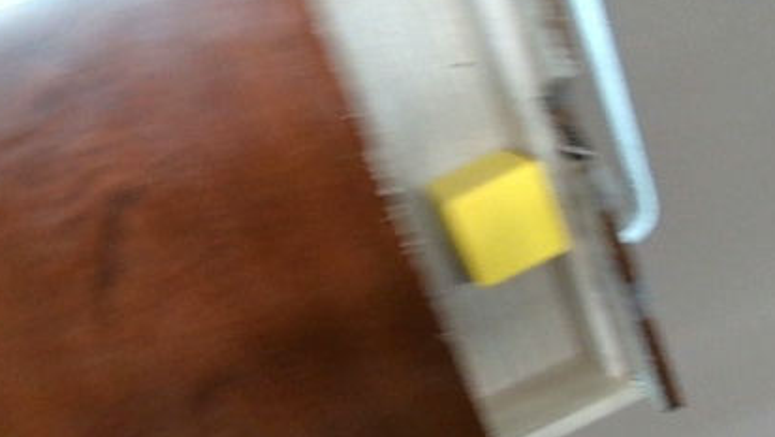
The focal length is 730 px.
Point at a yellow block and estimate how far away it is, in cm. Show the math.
Position in the image: (499, 208)
Endpoints: (477, 161), (526, 267)
Size in pixels = sqrt((526 - 477)**2 + (267 - 161)**2) = 117 px
True size ~ 6.0 cm
Depth = focal length * true size / size in pixels = 730 * 6.0 / 117 = 37.4 cm
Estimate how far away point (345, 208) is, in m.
0.30
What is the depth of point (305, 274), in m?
0.31
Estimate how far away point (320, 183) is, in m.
0.29
